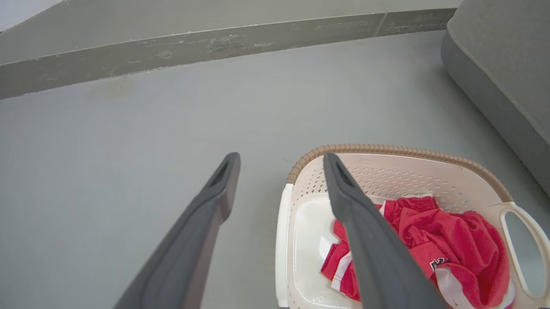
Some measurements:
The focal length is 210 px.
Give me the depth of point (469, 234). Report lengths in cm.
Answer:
24.1 centimeters
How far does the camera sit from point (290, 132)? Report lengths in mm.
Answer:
431 millimeters
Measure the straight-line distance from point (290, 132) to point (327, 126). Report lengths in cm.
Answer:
8.1 centimeters
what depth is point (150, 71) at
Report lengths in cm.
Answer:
47.9 centimeters
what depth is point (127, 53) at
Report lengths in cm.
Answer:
43.2 centimeters
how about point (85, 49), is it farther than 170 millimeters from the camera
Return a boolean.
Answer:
true
